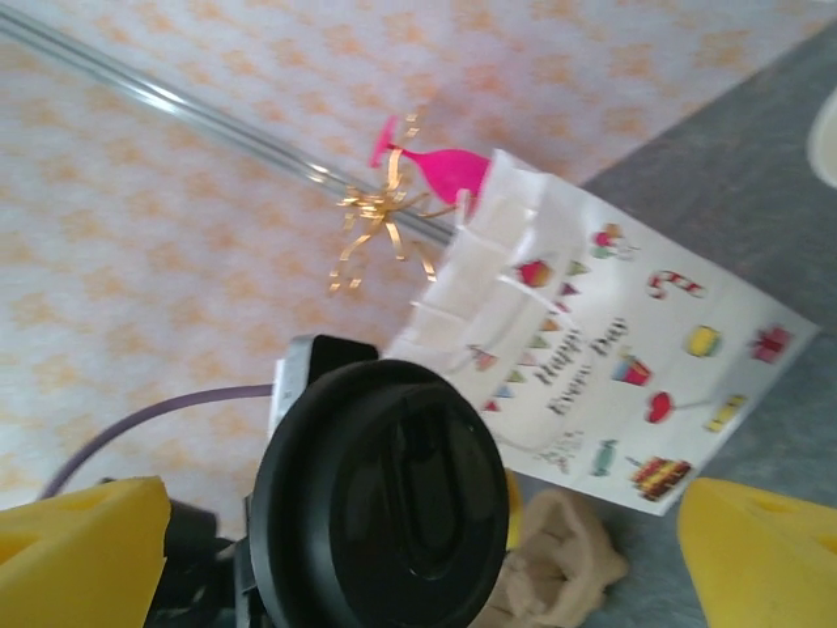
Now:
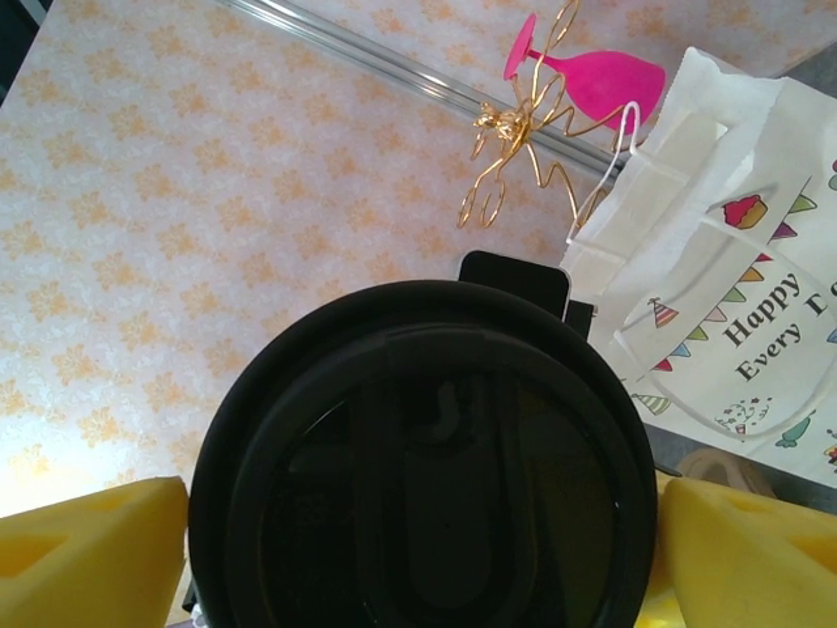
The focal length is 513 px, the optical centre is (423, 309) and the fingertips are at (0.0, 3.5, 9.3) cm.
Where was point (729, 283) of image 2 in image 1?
[531, 332]
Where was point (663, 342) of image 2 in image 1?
[488, 385]
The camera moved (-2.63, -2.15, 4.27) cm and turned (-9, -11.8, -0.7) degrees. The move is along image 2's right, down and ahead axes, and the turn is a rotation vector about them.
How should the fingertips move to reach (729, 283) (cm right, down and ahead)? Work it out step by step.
In image 1: (531, 332)
Lens distortion: small
Without the rotation = (531, 332) rotated by (9, 11.8, 0.7) degrees = (649, 252)
Parallax in x = 649 - 729 = -80 px
Pixels from centre = 649 - 423 = 226 px
Depth = (focal length * move right - pixels from centre * move ahead) / parallax = (513 * (-2.63) - 226 * 4.27) / (-80) = (-1349.19 - 965.02) / (-80) = -2314.21 / (-80) = 28.9 cm
Right of the camera = (x - centre x) * depth / focal length = (729 - 423) * 28.9 / 513 = 17.2 cm
Down from the camera = (y - centre y) * depth / focal length = (283 - 309) * 28.9 / 513 = -1.5 cm
Offset = (right, down, depth) - fingertips = (17.2, -1.5, 28.9) - (0.0, 3.5, 9.3) = (17.2, -5.0, 19.6) cm
If I closed now, would that point be between the fingertips? no
